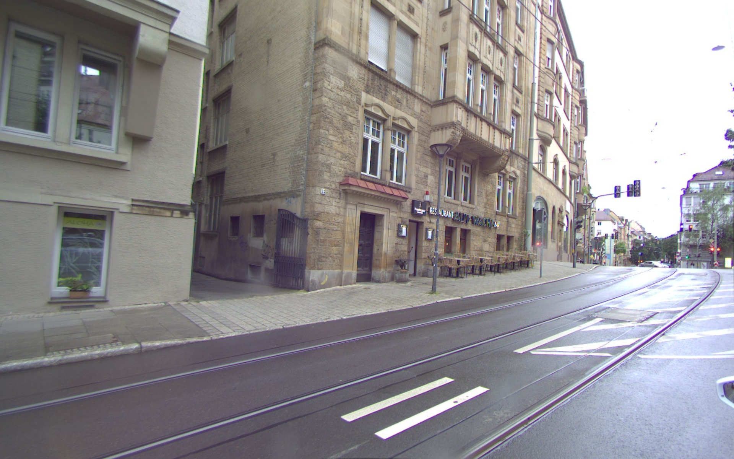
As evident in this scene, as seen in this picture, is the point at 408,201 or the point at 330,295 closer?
the point at 330,295

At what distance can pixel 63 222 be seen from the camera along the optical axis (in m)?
7.33

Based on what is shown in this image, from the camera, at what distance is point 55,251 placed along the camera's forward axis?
7.25m

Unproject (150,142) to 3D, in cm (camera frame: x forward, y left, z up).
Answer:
(802, 467, 185)

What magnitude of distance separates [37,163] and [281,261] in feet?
20.2

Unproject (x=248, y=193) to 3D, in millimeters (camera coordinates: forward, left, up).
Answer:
(13859, 4467, 1379)

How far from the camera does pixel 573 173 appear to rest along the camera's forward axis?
3552 cm

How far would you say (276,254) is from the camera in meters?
11.8

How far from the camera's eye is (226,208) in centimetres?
1507

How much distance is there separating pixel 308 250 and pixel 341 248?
3.88ft

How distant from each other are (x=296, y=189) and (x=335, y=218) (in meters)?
1.45

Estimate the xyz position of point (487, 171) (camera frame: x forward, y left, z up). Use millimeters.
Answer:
(19017, -5942, 2927)

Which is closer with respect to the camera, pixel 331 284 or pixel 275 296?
pixel 275 296

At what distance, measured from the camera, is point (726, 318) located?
7214 millimetres

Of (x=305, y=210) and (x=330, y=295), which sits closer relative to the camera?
(x=330, y=295)

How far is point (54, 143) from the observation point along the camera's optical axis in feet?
22.5

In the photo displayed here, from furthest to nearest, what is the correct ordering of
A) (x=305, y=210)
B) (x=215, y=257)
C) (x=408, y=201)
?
(x=215, y=257)
(x=408, y=201)
(x=305, y=210)

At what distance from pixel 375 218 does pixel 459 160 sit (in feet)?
19.8

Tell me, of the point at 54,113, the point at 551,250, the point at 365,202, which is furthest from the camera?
the point at 551,250

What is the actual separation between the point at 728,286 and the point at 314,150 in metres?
13.9

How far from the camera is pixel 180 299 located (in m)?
8.24

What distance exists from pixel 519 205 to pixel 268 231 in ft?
51.5

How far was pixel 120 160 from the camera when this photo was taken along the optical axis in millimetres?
7628
